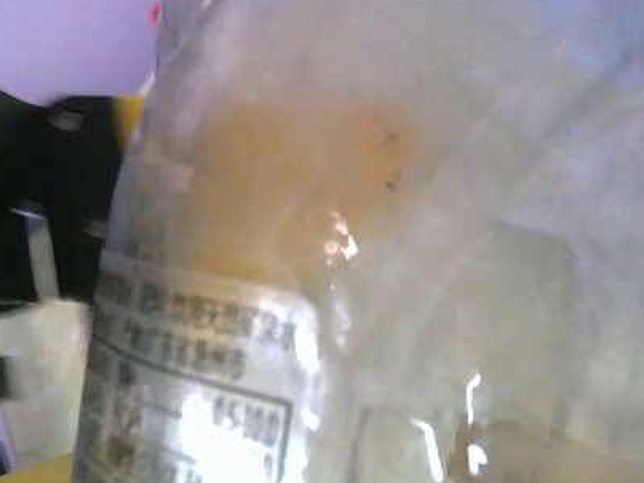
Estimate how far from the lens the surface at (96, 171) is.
Depth: 12.8 cm.
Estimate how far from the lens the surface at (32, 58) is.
Depth: 54.6 cm.
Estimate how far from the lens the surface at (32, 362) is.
Depth: 45.9 cm.
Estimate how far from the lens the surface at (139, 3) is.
Depth: 57.5 cm.
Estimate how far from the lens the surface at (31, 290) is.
Depth: 12.3 cm.
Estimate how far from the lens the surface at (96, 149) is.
Depth: 12.9 cm.
